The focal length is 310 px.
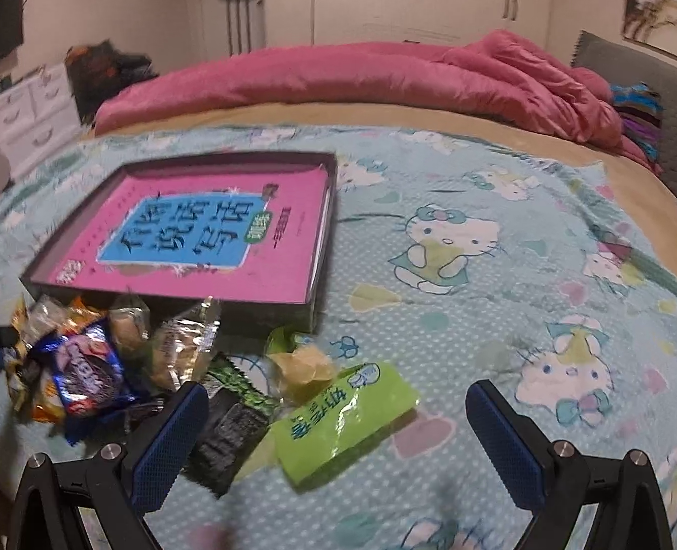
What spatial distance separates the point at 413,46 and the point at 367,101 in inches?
30.08

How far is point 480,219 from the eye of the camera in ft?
0.964

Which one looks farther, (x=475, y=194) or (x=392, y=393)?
(x=475, y=194)

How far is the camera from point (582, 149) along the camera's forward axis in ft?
2.074

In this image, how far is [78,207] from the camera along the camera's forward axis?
270 mm

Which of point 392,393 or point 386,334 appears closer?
point 392,393

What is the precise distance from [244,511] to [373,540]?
6.8 cm

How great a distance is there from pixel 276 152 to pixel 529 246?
0.977 ft

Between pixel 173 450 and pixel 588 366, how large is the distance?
10.38 inches

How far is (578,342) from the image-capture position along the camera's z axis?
19.4 centimetres

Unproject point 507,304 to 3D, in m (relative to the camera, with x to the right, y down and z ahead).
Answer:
(0.130, 0.021, 0.213)

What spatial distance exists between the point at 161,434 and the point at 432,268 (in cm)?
22.9

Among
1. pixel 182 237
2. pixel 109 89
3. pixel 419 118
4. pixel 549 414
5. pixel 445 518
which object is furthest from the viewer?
pixel 109 89

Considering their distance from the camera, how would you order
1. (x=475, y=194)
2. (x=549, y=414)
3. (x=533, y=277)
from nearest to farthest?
(x=549, y=414) → (x=533, y=277) → (x=475, y=194)

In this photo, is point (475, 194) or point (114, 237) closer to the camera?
point (114, 237)

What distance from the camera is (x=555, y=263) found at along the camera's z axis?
259 millimetres

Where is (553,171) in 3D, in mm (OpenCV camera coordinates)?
(353, -177, 404)

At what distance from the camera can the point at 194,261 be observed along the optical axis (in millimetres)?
246

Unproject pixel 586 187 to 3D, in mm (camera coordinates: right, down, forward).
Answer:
(362, -134, 335)

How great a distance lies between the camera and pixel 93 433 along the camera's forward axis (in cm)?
13.3

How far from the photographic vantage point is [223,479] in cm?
12.6

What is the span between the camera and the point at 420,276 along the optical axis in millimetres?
248

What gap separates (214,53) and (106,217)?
341.9 cm
